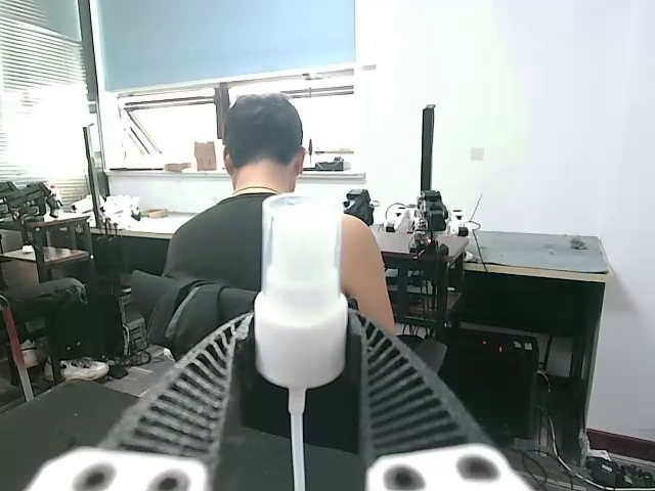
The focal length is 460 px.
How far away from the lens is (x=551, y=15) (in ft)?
5.694

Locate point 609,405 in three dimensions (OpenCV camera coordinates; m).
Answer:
(1.111, 0.639, 1.787)

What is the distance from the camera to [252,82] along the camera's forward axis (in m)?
2.534

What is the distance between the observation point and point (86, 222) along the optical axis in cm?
214.4

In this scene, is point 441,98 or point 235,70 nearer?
point 441,98

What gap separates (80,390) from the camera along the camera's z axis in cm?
72.0

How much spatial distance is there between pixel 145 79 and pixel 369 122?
1526mm

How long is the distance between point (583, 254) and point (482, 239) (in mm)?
348

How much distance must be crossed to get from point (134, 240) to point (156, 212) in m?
0.370

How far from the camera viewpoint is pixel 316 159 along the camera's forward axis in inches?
96.24

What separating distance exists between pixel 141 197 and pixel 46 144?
62.4 centimetres

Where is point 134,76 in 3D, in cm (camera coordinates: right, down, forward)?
(-115.4, -101.5, 288.6)

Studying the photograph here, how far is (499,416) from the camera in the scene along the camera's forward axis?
69.70 inches

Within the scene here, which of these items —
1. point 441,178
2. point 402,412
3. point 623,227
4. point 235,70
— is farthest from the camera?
point 235,70

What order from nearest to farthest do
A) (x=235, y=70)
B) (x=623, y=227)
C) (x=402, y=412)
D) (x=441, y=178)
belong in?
(x=402, y=412), (x=623, y=227), (x=441, y=178), (x=235, y=70)

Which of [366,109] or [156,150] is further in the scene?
[156,150]

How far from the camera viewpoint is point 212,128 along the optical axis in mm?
2768

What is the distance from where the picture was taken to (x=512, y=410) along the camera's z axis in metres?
1.748

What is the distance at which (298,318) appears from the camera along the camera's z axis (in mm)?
113

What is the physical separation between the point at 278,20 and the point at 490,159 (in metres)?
1.263

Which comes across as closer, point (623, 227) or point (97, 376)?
point (623, 227)

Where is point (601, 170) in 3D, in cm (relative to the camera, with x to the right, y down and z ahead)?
(104.8, -26.0, 174.0)

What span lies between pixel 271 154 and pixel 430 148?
0.862 m
